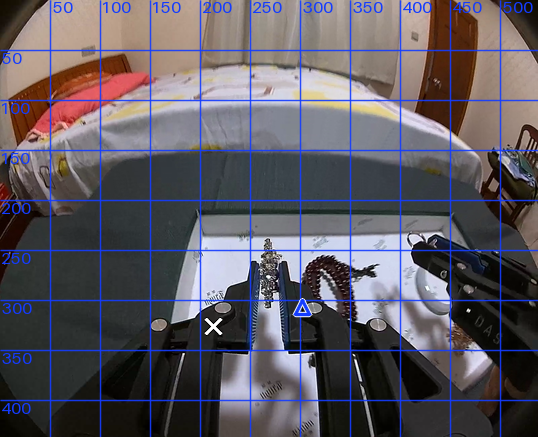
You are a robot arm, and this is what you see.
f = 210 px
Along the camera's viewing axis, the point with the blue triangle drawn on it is 81 mm out.
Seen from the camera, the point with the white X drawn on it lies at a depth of 66 mm.
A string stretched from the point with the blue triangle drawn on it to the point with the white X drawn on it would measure 37 mm.
